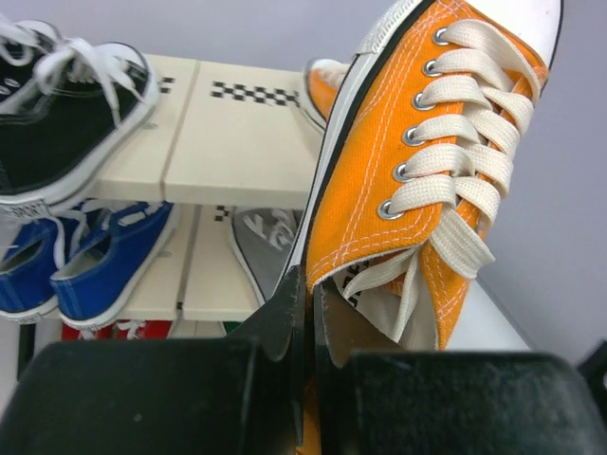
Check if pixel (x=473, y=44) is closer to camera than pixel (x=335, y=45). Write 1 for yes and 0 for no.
1
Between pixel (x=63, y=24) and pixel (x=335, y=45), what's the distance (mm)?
416 mm
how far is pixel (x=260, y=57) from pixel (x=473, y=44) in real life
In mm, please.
544 mm
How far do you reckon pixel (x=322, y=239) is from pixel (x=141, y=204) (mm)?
411 mm
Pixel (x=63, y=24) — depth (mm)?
514 mm
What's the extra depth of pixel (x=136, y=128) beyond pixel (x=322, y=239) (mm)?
221 mm
